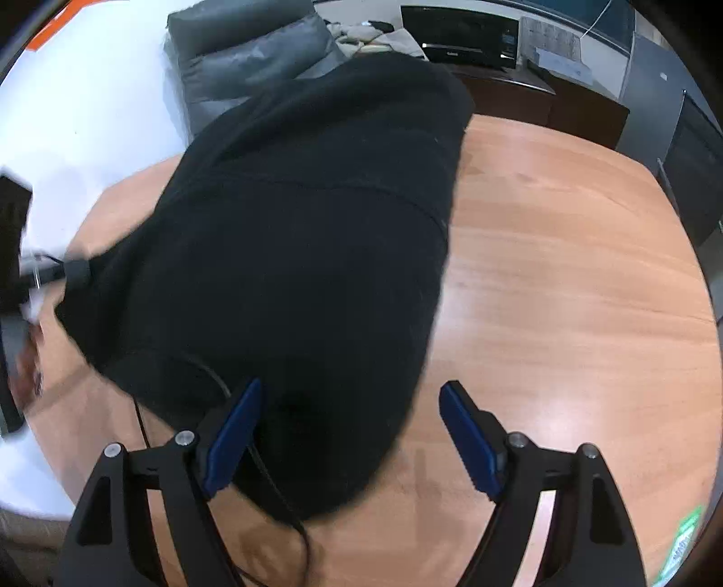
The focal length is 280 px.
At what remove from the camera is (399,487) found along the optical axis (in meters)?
0.17

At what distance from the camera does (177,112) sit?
2.177 ft

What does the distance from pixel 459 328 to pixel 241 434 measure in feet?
0.58

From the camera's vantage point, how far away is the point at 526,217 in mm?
247

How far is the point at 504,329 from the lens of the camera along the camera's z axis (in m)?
0.20

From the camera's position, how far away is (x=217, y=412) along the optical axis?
8.5cm

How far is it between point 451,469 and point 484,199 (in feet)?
0.86

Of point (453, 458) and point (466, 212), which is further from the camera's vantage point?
point (466, 212)

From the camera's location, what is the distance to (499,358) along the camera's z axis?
0.19 m

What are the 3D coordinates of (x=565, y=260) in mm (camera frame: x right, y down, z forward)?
(210, -49, 219)

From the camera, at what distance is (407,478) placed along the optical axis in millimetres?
170

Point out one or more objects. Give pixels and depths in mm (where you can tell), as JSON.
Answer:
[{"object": "dark wooden cabinet", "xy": [520, 95]}, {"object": "white wall", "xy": [91, 100]}, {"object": "table", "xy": [565, 271], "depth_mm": 215}]

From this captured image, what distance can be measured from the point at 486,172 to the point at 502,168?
0.091 ft

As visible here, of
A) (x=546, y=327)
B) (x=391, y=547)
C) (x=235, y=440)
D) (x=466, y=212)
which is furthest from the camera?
(x=466, y=212)

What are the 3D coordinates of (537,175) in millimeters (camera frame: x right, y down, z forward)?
(233, -171, 271)

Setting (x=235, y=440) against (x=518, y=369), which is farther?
(x=518, y=369)

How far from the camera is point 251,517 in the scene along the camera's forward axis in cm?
16.9

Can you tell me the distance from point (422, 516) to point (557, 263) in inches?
9.95
